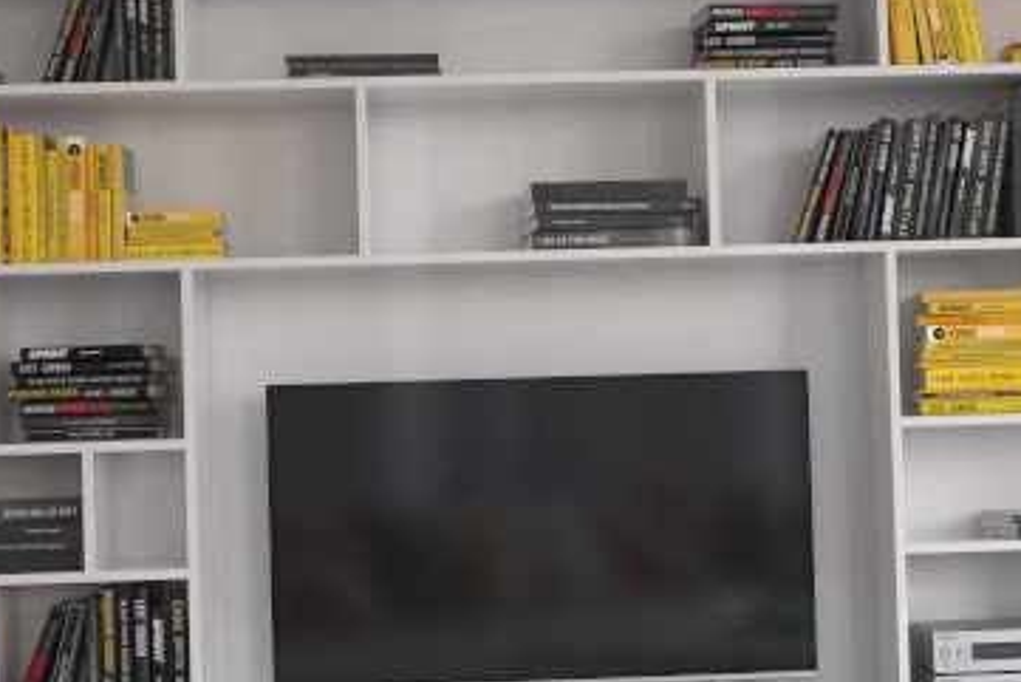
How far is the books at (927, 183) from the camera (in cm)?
513.2
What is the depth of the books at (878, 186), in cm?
512.6
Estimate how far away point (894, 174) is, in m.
5.087
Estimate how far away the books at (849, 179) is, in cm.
510.8
